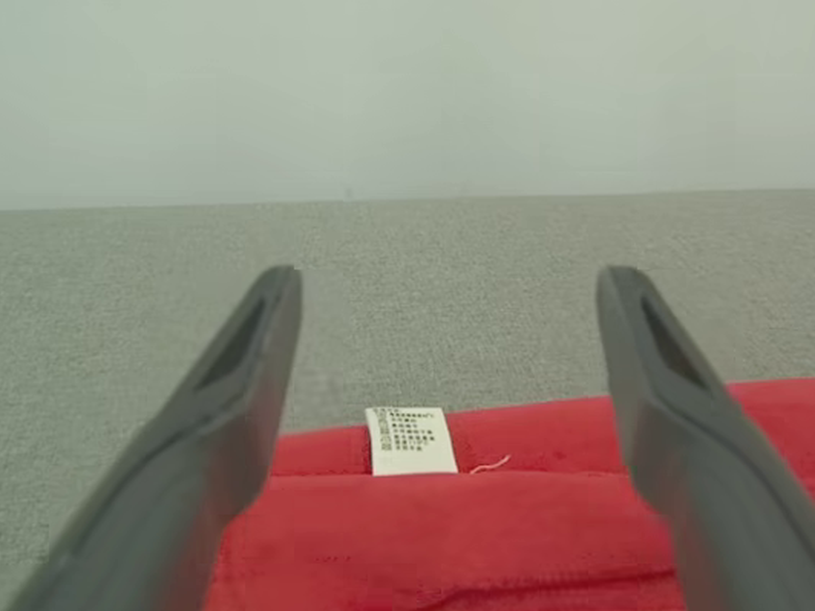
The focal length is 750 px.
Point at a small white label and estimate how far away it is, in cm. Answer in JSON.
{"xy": [403, 429], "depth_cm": 23.0}
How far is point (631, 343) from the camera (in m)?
0.089
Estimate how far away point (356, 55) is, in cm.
58.4
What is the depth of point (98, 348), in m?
0.299
